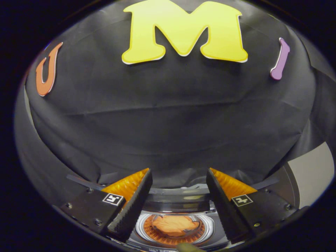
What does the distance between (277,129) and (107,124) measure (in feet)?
3.095

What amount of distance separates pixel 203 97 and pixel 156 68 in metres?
0.183

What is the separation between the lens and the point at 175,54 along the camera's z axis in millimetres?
248

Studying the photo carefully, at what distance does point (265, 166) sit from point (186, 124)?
0.814m

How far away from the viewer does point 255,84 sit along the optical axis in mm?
298

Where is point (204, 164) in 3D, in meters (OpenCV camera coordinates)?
(0.223, 0.279, 0.656)

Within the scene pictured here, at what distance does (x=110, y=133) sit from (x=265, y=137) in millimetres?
870

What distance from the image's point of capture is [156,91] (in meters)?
0.333

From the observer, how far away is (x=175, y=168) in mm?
682

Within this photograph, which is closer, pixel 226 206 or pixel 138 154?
pixel 226 206

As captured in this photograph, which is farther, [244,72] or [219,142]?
[219,142]

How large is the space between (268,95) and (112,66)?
2.012ft

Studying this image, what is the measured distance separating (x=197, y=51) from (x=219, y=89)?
163 millimetres

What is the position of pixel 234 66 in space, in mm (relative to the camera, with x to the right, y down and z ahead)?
(199, -221, 260)

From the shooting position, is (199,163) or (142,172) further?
(199,163)

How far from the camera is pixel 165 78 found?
0.302 meters

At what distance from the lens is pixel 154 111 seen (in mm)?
388

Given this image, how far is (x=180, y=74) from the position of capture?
29.5cm

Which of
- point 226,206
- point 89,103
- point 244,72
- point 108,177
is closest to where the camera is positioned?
point 226,206

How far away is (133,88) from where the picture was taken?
0.324 meters

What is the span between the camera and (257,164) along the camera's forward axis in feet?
2.052

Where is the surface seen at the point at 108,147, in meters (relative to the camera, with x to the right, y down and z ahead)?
(-0.325, 0.128, 0.531)

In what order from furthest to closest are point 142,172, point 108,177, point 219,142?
point 108,177 > point 219,142 > point 142,172
